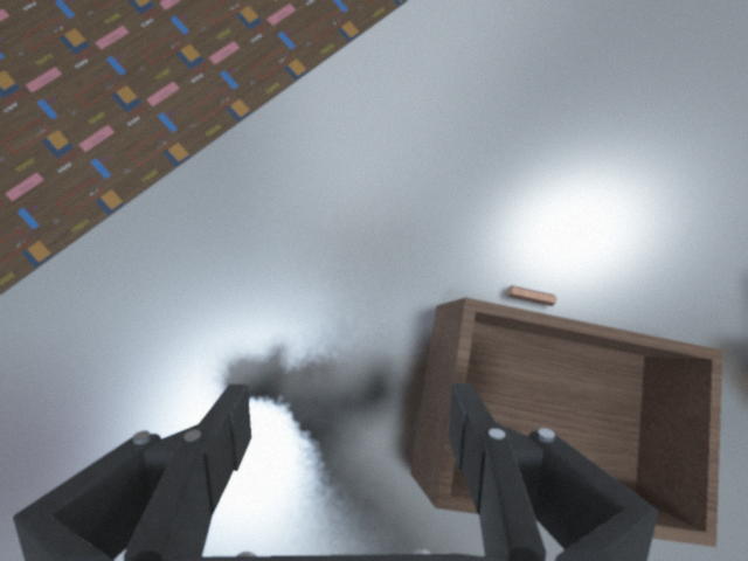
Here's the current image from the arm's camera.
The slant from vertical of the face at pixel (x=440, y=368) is 0°.
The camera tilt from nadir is 12°.
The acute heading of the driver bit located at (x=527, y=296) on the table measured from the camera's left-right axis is 11°.
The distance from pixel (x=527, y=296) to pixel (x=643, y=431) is 11 cm.
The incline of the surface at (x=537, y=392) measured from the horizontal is 0°.
